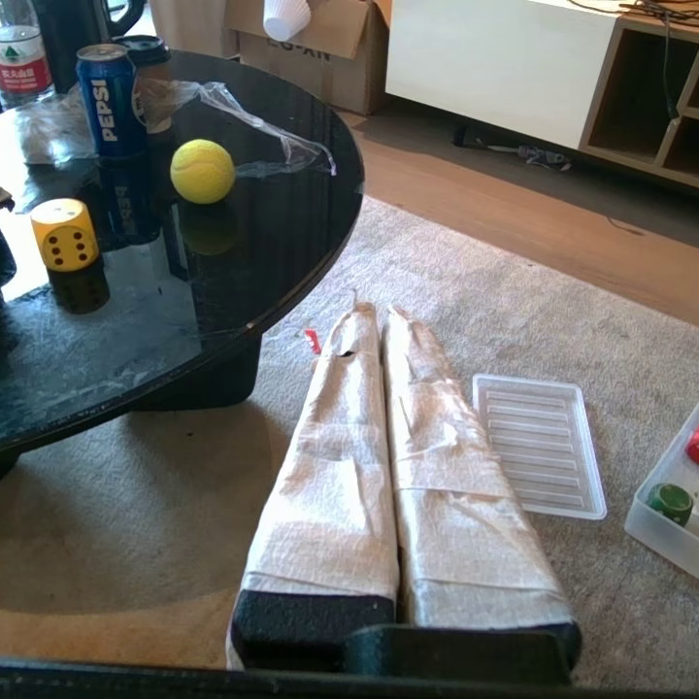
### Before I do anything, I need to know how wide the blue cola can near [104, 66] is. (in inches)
2.4 in

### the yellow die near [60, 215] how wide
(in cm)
4.9 cm

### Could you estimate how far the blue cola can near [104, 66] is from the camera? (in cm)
68.2 cm

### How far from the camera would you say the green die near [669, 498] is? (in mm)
878 mm

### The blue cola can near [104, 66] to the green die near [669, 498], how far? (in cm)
91.4 cm

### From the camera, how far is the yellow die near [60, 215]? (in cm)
56.0 cm

